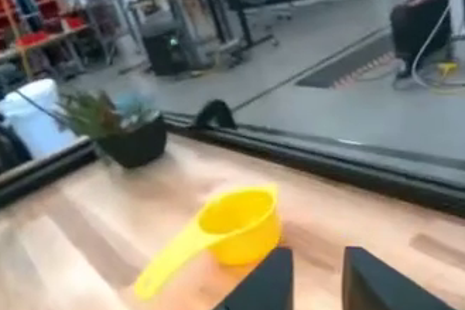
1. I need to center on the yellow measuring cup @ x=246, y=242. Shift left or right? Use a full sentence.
Relative to the end effector, the yellow measuring cup @ x=246, y=242 falls on the left.
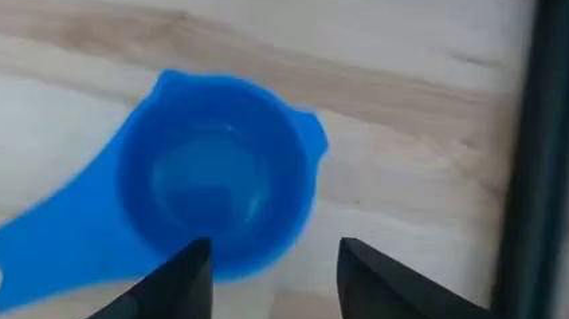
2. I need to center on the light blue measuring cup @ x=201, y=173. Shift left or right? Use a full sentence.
Relative to the end effector, the light blue measuring cup @ x=201, y=173 falls on the left.
